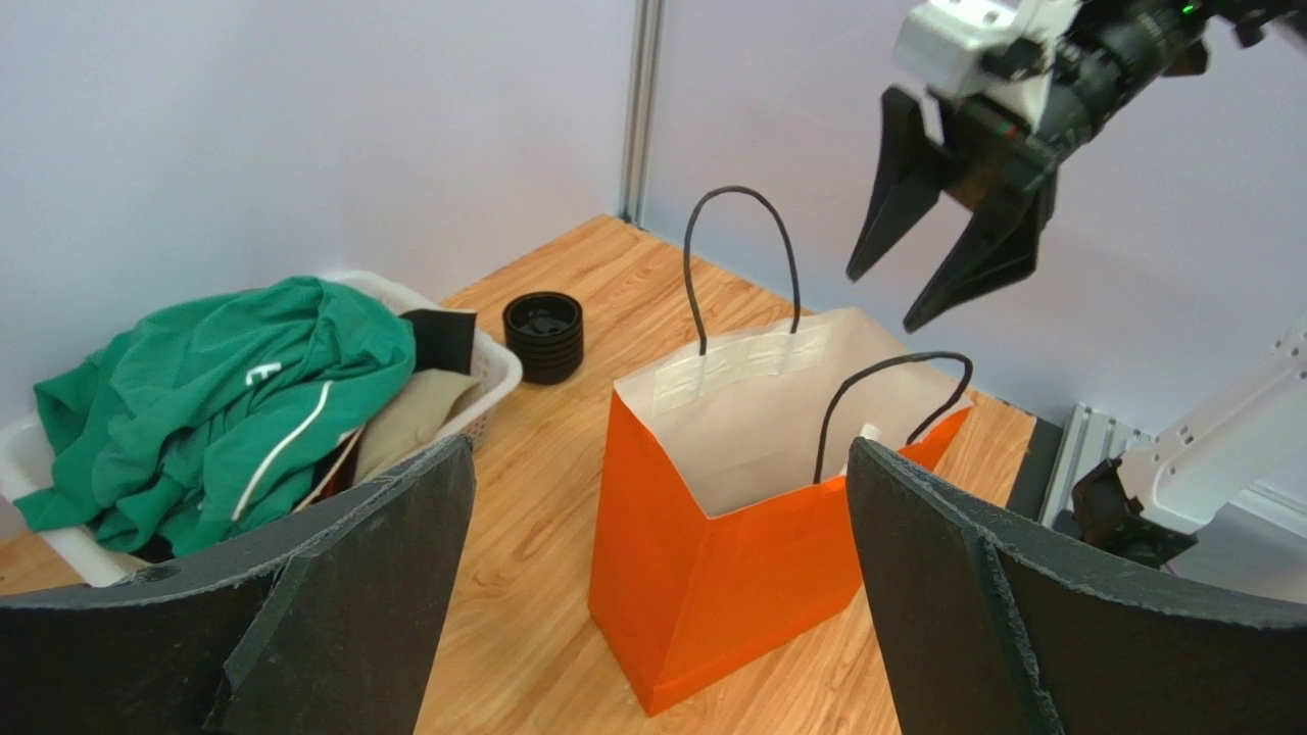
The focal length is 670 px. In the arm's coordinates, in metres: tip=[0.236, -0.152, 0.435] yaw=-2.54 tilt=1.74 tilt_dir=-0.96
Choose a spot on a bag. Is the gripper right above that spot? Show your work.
Bag: pixel (723, 568)
Spot straight below the gripper: below the image
Gap right in the image ≈ 0.055 m
Gap up in the image ≈ 0.119 m
Image right, in the arm's axes = (cos(yaw), sin(yaw)) = (cos(-2.54), sin(-2.54)) = (-0.824, -0.566)
Image up, in the arm's axes = (-sin(yaw), cos(yaw)) = (0.566, -0.824)
Move = gap right × image right + gap up × image up = 0.055 × (-0.824, -0.566) + 0.119 × (0.566, -0.824) = (0.022, -0.129) m
New position = tip + move = (0.236, -0.152) + (0.022, -0.129) = (0.258, -0.281) m
Length of the move = √(0.022² + (-0.129)²) = 0.131 m
Lined up (within 0.02 m)? 0.131 ≥ 0.02, so no
